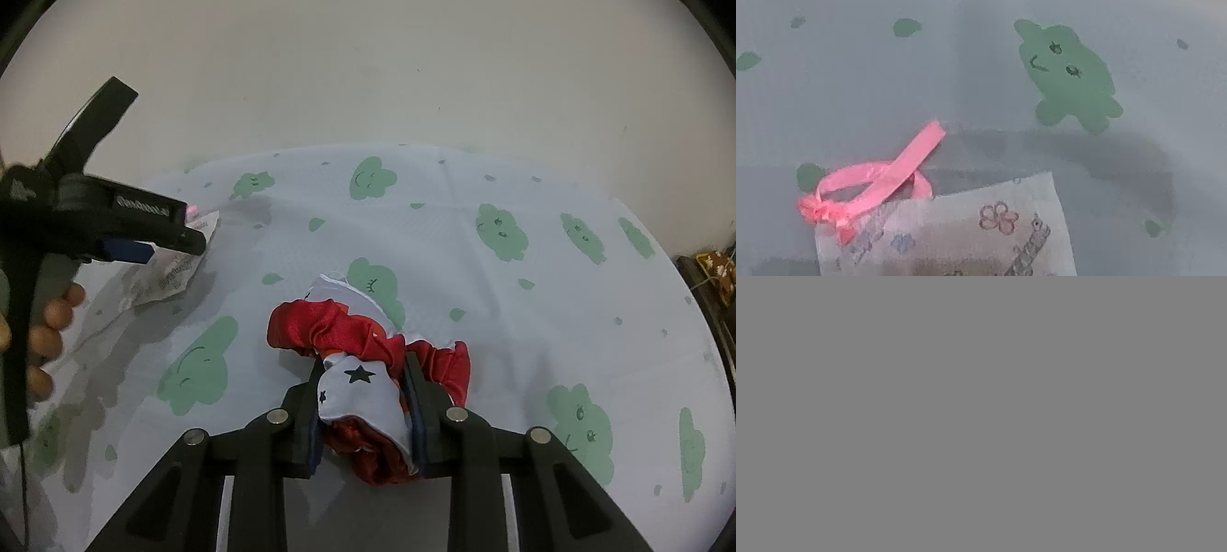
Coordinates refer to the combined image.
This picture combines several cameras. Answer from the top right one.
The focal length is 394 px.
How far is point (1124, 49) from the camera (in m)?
0.18
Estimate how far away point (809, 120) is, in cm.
15.1
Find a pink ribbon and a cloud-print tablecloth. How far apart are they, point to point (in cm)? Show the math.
Pink ribbon: at (876, 184), depth: about 13.7 cm
Cloud-print tablecloth: at (1106, 165), depth: about 14.9 cm
Offset across the image: about 8.7 cm
Depth offset = 14.9 - 13.7 = 1.2 cm
Straight-line distance = sqrt(offset across the image^2 + depth offset^2) = sqrt(8.7^2 + 1.2^2) = 8.8 cm
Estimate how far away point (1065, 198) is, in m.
0.14
